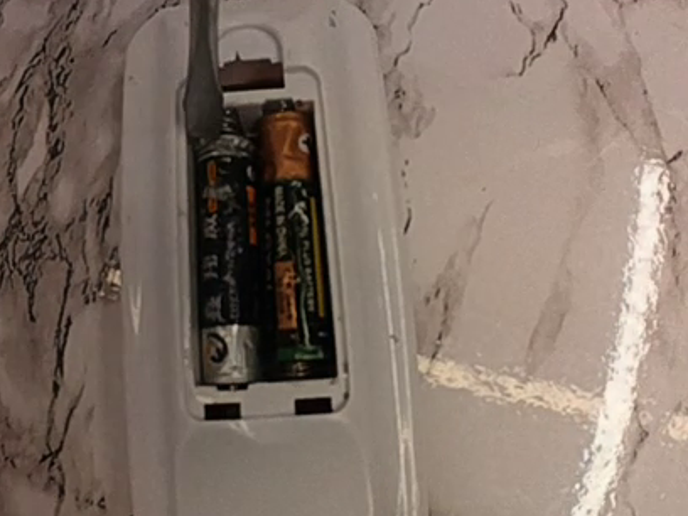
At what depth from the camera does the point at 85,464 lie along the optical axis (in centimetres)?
10.2

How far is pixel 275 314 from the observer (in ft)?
0.289

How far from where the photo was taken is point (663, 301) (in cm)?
10.6

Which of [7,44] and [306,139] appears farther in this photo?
[7,44]

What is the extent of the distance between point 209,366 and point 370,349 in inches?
0.97

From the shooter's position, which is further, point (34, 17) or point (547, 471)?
point (34, 17)

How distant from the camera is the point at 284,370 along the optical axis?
0.282ft

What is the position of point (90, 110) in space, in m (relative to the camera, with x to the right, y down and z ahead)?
(-0.057, -0.034, 0.117)

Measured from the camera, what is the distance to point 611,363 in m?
0.104

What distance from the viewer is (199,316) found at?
86mm

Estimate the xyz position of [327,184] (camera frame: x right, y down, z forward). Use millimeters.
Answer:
(-3, -12, 91)

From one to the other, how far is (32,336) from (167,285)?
45 mm

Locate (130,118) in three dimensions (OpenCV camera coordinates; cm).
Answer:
(-3.8, -2.5, 9.5)

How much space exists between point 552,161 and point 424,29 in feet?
0.130

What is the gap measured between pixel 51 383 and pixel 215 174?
0.058 metres

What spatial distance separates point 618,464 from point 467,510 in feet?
0.105

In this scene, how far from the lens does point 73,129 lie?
0.116 meters

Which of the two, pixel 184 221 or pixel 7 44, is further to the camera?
pixel 7 44

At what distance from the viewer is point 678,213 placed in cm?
11.0

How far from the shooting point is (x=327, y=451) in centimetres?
8.1

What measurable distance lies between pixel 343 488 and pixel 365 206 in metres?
0.044
